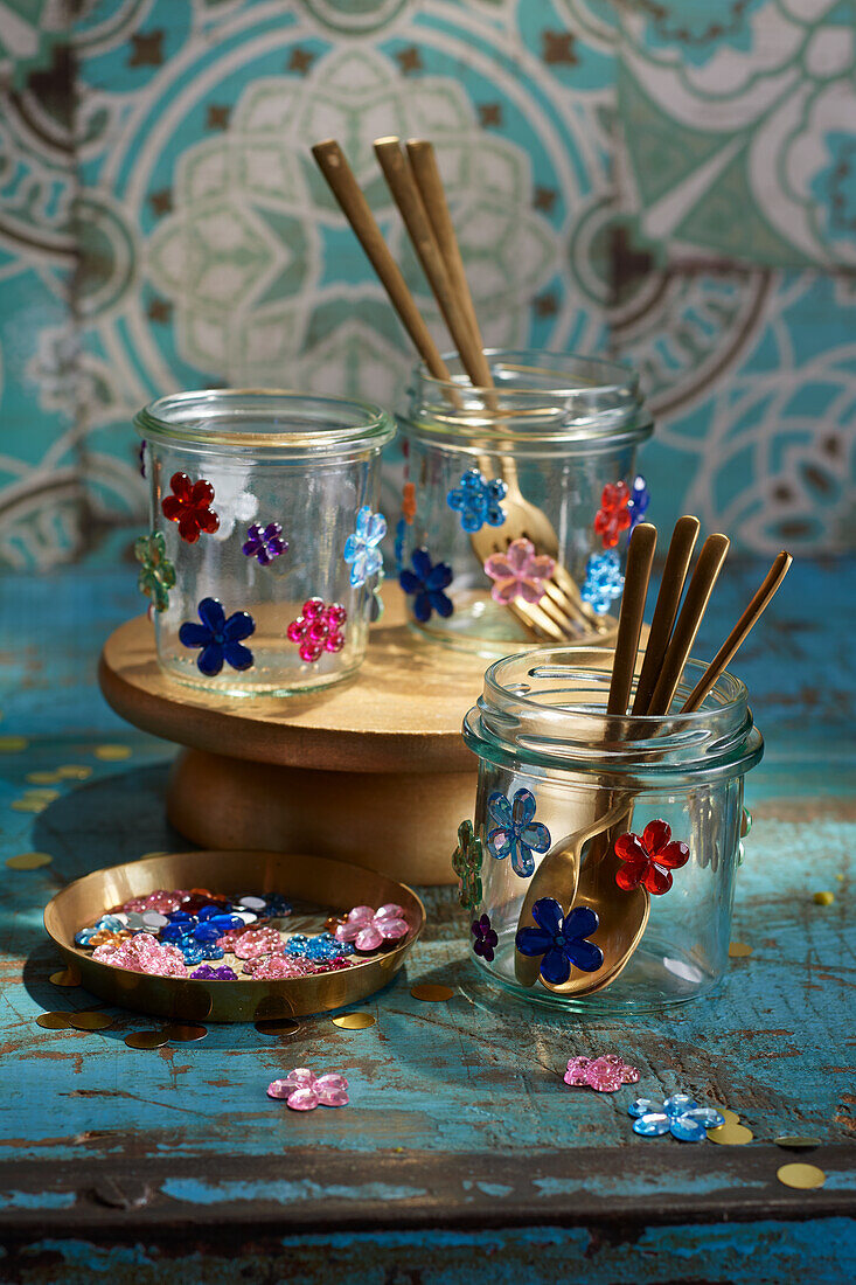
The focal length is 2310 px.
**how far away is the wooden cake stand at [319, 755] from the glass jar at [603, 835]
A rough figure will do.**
105 mm

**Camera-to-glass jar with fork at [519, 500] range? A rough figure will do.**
839 mm

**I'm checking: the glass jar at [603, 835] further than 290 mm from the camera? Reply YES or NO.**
YES

